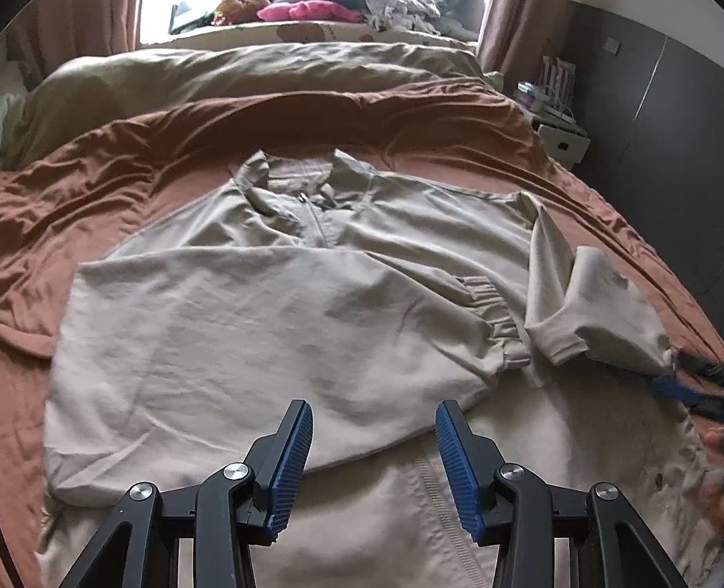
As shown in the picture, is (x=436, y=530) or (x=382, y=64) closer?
(x=436, y=530)

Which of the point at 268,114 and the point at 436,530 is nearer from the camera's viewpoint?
the point at 436,530

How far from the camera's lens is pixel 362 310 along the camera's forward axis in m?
0.295

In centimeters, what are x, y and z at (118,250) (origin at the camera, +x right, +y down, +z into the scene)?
(-30.6, -6.2, 33.1)

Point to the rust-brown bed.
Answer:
(72, 228)

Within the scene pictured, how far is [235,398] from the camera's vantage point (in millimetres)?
230

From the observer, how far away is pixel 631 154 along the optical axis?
0.955 m

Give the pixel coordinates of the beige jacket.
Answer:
(271, 335)

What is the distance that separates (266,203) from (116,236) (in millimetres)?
225

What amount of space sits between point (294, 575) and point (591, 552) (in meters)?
0.185

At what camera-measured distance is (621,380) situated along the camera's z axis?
26.7 centimetres

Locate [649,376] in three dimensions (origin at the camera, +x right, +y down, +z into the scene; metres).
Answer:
(0.339, 0.089, 0.270)

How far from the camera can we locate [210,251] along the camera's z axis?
31.9cm

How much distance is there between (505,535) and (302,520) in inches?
6.52

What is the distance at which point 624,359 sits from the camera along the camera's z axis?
24.9 cm

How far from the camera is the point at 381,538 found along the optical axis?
0.170 metres

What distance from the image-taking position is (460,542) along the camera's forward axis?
168 mm

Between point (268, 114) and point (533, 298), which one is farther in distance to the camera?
point (268, 114)

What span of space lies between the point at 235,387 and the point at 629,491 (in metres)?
0.360

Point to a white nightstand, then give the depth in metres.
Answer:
[562,141], 1.114 metres
